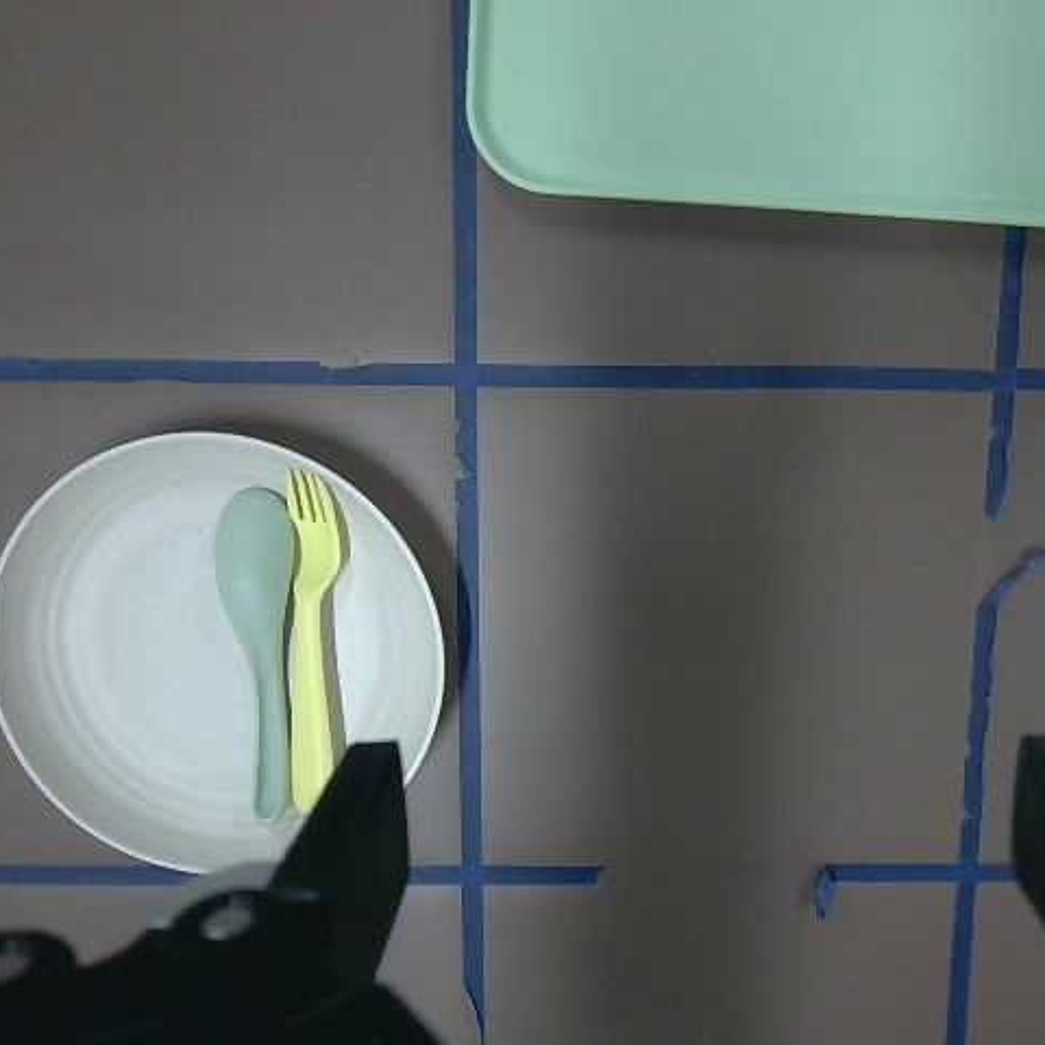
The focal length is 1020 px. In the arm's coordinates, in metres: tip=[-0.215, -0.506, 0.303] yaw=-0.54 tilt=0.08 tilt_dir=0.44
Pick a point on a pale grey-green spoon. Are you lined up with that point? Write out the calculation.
Pale grey-green spoon: at (255, 543)
Going straight down, the gripper lands at: (646, 510)
Error right in the image: about -0.172 m
Error up in the image: about -0.010 m
Image right, in the arm's axes = (cos(yaw), sin(yaw)) = (cos(-0.54), sin(-0.54)) = (0.858, -0.514)
Image up, in the arm's axes = (-sin(yaw), cos(yaw)) = (0.514, 0.858)
Move = error right * image right + error up * image up = -0.172 * (0.858, -0.514) + (-0.010) * (0.514, 0.858) = (-0.153, 0.080) m
New position = tip + move = (-0.215, -0.506) + (-0.153, 0.080) = (-0.368, -0.426) m
Length of the move = sqrt((-0.153)^2 + 0.080^2) = 0.173 m
Lined up (within 0.02 m)? 0.173 >= 0.02, so no
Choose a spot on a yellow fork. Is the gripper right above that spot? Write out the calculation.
Yellow fork: at (308, 495)
Going straight down, the gripper lands at: (646, 510)
Error right in the image: about -0.146 m
Error up in the image: about 0.012 m
Image right, in the arm's axes = (cos(yaw), sin(yaw)) = (cos(-0.54), sin(-0.54)) = (0.858, -0.514)
Image up, in the arm's axes = (-sin(yaw), cos(yaw)) = (0.514, 0.858)
Move = error right * image right + error up * image up = -0.146 * (0.858, -0.514) + 0.012 * (0.514, 0.858) = (-0.119, 0.085) m
New position = tip + move = (-0.215, -0.506) + (-0.119, 0.085) = (-0.334, -0.421) m
Length of the move = sqrt((-0.119)^2 + 0.085^2) = 0.146 m
Lined up (within 0.02 m)? 0.146 >= 0.02, so no
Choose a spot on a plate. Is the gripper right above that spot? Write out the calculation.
Plate: at (120, 684)
Going straight down, the gripper lands at: (646, 510)
Error right in the image: about -0.243 m
Error up in the image: about -0.076 m
Image right, in the arm's axes = (cos(yaw), sin(yaw)) = (cos(-0.54), sin(-0.54)) = (0.858, -0.514)
Image up, in the arm's axes = (-sin(yaw), cos(yaw)) = (0.514, 0.858)
Move = error right * image right + error up * image up = -0.243 * (0.858, -0.514) + (-0.076) * (0.514, 0.858) = (-0.248, 0.060) m
New position = tip + move = (-0.215, -0.506) + (-0.248, 0.060) = (-0.463, -0.446) m
Length of the move = sqrt((-0.248)^2 + 0.060^2) = 0.255 m
Lined up (within 0.02 m)? 0.255 >= 0.02, so no
